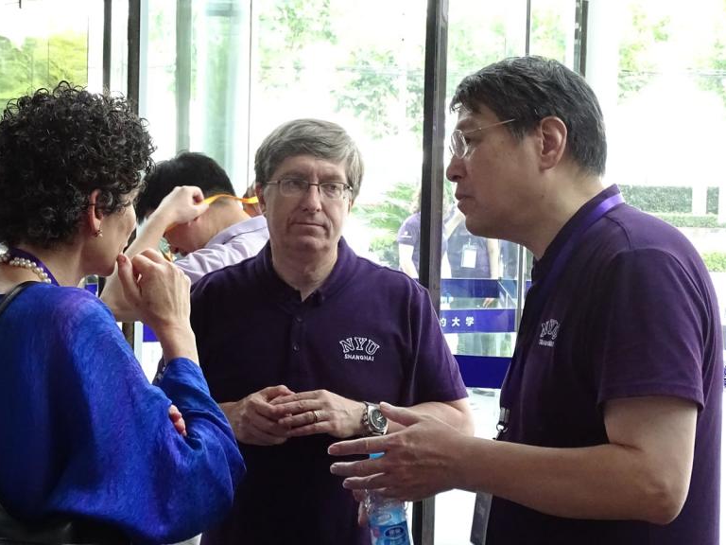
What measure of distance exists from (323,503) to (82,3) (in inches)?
147

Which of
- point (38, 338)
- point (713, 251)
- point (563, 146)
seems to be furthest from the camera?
point (713, 251)

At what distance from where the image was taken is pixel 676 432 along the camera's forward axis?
154cm

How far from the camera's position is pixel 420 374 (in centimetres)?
260

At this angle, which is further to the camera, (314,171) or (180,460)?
(314,171)

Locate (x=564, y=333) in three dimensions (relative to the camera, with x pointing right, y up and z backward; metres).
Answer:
(0.33, -0.10, -1.70)

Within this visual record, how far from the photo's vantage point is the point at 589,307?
1660 mm

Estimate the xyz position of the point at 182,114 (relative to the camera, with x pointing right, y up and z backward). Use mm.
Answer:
(-1007, 886, -5669)

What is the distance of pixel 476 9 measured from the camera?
467 centimetres

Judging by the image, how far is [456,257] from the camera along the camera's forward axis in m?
4.78

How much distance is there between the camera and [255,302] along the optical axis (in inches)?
101

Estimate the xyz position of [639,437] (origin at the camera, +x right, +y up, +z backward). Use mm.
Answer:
(414, -247, -1541)

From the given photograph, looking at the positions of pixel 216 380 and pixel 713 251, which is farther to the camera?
pixel 713 251

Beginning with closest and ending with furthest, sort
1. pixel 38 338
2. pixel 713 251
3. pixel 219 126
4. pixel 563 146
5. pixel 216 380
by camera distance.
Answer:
pixel 38 338 < pixel 563 146 < pixel 216 380 < pixel 713 251 < pixel 219 126

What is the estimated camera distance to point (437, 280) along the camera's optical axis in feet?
14.7

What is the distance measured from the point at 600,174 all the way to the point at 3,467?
1.16 metres

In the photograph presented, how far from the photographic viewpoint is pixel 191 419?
1739mm

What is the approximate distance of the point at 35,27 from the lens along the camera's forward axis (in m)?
5.40

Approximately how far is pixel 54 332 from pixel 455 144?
0.88m

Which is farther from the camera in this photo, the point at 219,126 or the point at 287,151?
the point at 219,126

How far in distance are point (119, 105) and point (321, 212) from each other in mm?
810

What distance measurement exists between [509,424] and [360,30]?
129 inches

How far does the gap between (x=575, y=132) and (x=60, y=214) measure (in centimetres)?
92
